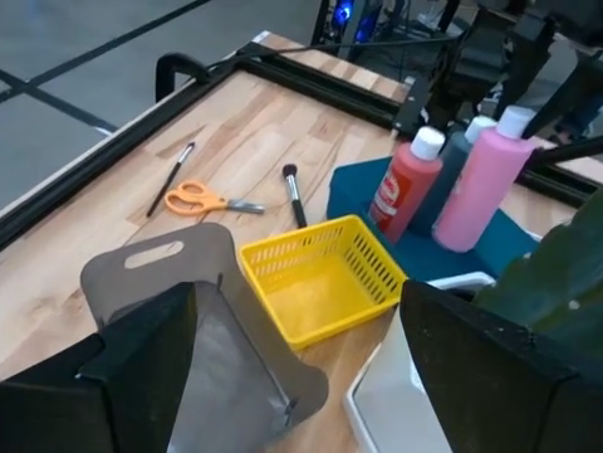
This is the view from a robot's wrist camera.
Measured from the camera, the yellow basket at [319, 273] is 47.7 cm away.
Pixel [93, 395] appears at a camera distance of 5.2 cm.
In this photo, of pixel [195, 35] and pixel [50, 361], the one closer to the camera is pixel [50, 361].
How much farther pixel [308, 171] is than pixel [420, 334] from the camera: 50.5 cm.
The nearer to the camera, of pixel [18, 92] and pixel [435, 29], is pixel [18, 92].
